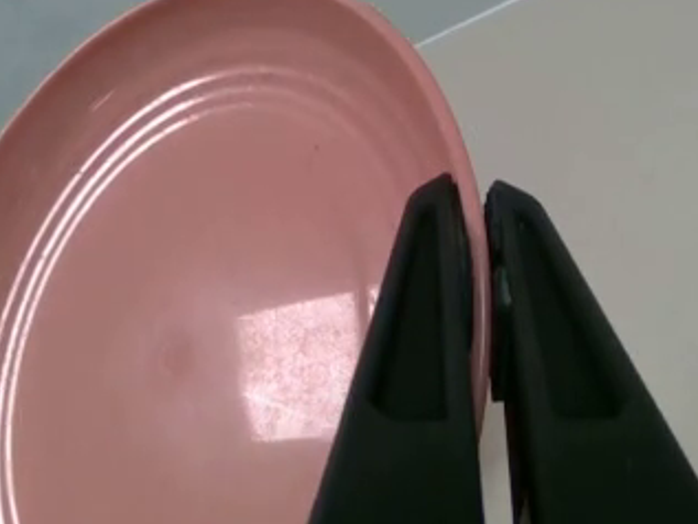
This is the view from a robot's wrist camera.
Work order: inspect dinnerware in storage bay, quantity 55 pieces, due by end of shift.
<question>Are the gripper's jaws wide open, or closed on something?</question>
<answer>Closed on something</answer>
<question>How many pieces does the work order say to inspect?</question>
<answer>55 pieces</answer>
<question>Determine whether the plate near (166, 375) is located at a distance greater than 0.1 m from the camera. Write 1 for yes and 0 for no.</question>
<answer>1</answer>
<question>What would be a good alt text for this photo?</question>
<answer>A two-fingered gripper pinches the rim of a shiny pink plate.</answer>
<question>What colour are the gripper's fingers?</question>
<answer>Black</answer>
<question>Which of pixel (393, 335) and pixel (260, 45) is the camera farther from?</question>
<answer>Pixel (260, 45)</answer>
